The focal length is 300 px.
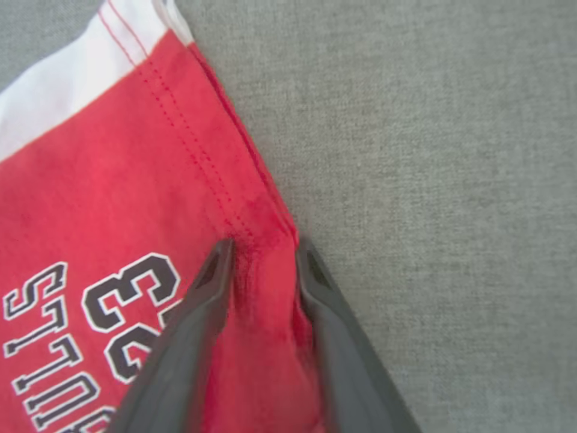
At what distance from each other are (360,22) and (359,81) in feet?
0.063

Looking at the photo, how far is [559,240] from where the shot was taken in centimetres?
8.9

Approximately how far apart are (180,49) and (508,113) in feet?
0.370

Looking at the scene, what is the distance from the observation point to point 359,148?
9.8 cm

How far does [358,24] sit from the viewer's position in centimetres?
9.9

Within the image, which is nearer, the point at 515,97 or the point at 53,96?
the point at 515,97

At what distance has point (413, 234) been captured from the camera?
0.312 feet

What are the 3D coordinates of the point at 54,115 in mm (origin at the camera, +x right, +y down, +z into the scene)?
(-93, -41, 114)

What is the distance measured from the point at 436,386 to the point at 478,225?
0.180ft

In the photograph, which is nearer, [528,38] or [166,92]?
[528,38]

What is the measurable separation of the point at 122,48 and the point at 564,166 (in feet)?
0.519

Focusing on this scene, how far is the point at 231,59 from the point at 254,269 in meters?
0.074

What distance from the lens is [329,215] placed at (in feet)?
0.324

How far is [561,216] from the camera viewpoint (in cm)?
8.9

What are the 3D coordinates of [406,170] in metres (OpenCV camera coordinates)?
(0.038, -0.015, 0.096)

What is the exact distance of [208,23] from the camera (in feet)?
0.351

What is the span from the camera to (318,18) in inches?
3.97

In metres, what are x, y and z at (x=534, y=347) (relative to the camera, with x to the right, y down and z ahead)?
(0.078, 0.041, 0.090)

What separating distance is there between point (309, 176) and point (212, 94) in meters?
0.047

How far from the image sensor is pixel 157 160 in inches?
4.28
